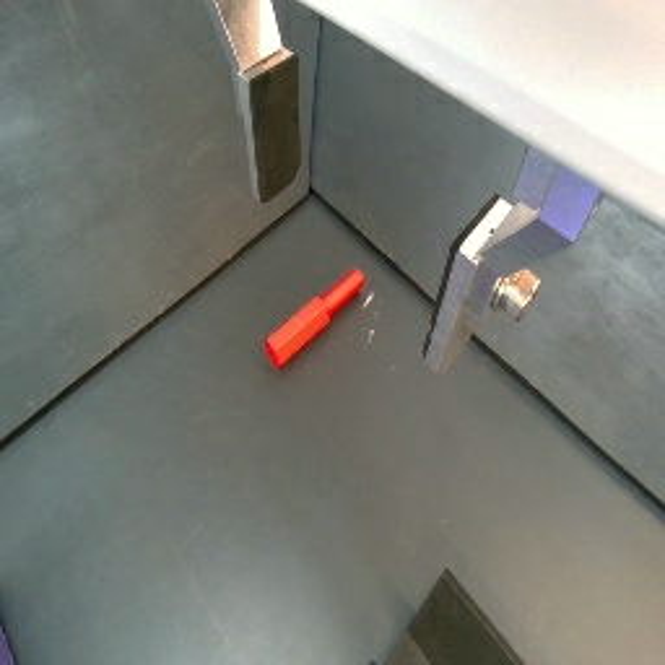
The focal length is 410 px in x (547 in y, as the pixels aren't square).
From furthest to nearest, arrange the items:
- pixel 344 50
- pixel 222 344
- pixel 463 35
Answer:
pixel 344 50
pixel 222 344
pixel 463 35

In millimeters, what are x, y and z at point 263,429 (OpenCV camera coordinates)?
(-47, 55, 316)

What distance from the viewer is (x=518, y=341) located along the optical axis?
33.1 centimetres

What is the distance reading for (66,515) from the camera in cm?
28.5

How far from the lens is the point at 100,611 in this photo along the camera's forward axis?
0.842 feet

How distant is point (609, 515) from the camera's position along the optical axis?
0.286m

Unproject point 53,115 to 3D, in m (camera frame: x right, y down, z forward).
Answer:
(-0.210, -0.127, 0.311)

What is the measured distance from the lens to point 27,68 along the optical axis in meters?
0.302

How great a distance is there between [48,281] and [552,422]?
1.325 feet

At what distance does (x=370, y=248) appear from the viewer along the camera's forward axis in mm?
408

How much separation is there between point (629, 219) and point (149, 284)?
38.1 centimetres

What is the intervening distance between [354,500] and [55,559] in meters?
0.205

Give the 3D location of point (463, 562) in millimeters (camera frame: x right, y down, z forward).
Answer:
(93, 114, 271)

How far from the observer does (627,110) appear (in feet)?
0.191

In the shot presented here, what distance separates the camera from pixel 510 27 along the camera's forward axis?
6.5cm

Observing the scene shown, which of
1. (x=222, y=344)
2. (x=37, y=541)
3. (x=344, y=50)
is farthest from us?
(x=344, y=50)

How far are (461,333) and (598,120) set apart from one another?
0.072 metres

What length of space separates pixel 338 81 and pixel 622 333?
1.020 feet

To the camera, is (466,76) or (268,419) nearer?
(466,76)

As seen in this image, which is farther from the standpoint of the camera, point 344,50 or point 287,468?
point 344,50

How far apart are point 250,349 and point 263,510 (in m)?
0.107

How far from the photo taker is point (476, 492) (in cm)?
29.4

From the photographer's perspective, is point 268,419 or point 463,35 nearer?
point 463,35
